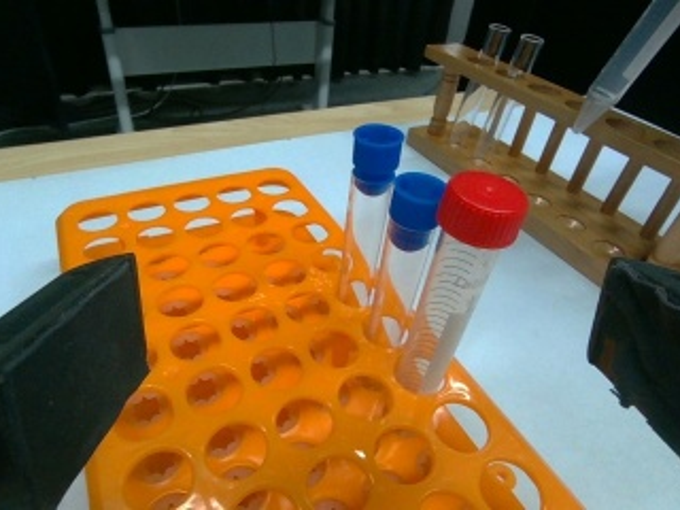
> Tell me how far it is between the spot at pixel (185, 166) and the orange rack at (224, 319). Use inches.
8.5 inches
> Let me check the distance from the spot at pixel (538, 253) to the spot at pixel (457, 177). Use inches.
8.6 inches
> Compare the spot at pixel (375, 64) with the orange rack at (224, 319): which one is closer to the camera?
the orange rack at (224, 319)
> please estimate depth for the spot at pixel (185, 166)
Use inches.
13.9 inches
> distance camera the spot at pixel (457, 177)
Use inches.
4.7 inches
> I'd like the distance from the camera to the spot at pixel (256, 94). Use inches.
83.1 inches
